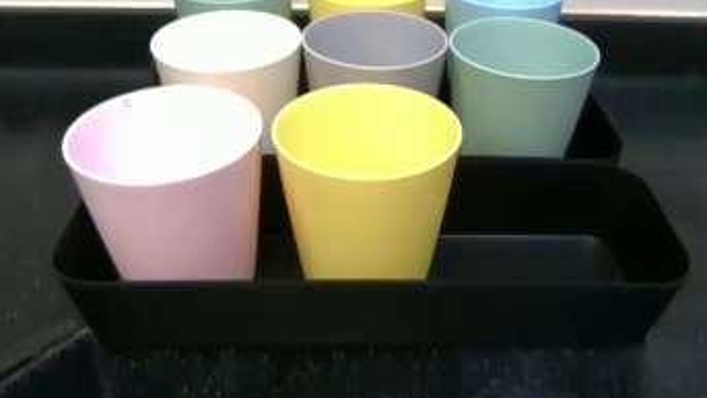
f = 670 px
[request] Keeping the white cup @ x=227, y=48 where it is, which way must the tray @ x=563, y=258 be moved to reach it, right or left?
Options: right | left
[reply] left
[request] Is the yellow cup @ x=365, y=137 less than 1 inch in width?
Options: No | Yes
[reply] No
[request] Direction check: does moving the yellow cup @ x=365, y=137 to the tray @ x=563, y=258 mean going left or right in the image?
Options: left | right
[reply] right
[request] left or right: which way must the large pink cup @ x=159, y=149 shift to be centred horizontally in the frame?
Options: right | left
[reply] right
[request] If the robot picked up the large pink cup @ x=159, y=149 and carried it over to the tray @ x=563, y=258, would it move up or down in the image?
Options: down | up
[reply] down
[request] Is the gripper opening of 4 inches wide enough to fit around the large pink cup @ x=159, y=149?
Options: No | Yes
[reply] Yes
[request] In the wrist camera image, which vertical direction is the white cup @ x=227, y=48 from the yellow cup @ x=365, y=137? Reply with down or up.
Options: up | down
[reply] up
